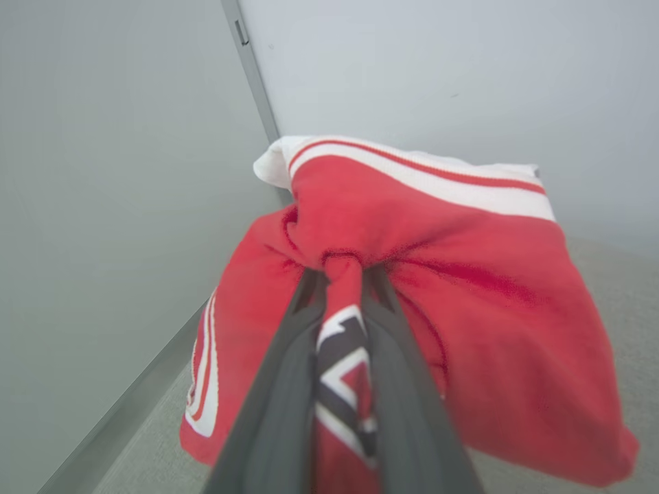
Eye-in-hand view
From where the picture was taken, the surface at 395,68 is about 46 centimetres away.
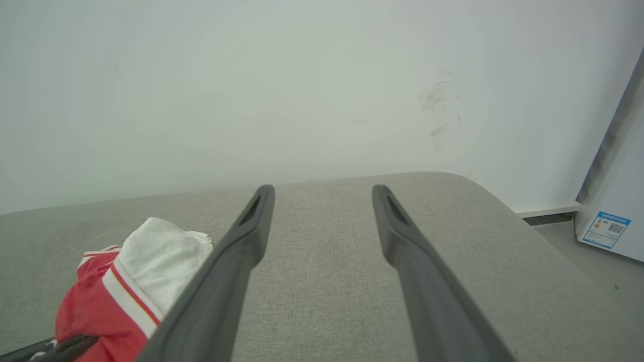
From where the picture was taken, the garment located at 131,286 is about 20 centimetres away.
